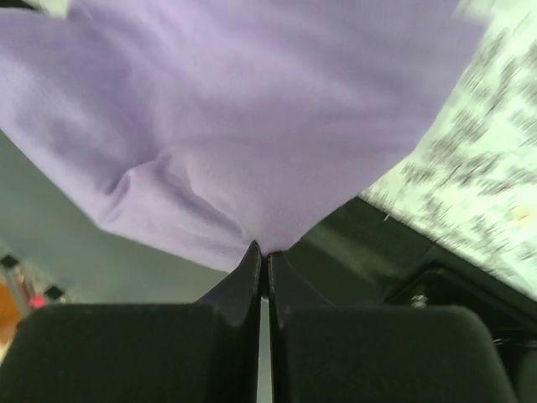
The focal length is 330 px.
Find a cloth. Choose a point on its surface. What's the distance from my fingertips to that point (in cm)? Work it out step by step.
Where the fingertips would meet: pixel (265, 247), depth ≈ 14.9 cm
Cloth: pixel (207, 126), depth ≈ 21.1 cm
Forward = object depth - fingertip depth = 21.1 - 14.9 = 6.2 cm
Right of the fingertips ≈ -3.8 cm
Down from the fingertips ≈ -7.0 cm
Distance = √(forward² + right² + down²) = √(6.2² + (-3.8)² + (-7.0)²) = 10.1 cm
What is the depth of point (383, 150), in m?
0.197
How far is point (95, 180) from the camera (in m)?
0.172
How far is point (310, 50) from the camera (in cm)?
17.9
